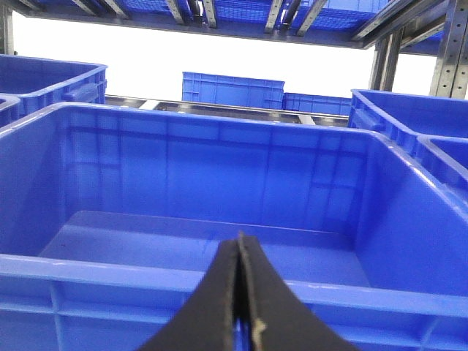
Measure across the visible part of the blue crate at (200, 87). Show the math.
True span ≈ 42.4 cm
Opposite edges: (182, 86), (282, 95)
Apparent span = √((282 − 182)² + (95 − 86)²) = 100 px
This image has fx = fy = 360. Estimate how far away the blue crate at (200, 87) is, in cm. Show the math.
Depth = focal length × true span / apparent span = 360 × 42.4 / 100 = 152.6 cm
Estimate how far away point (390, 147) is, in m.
0.423
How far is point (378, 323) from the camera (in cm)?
20.1
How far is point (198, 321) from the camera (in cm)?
7.1
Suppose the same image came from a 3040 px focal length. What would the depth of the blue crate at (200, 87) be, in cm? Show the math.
Depth = focal length × true span / apparent span = 3040 × 42.4 / 100 = 1289.0 cm
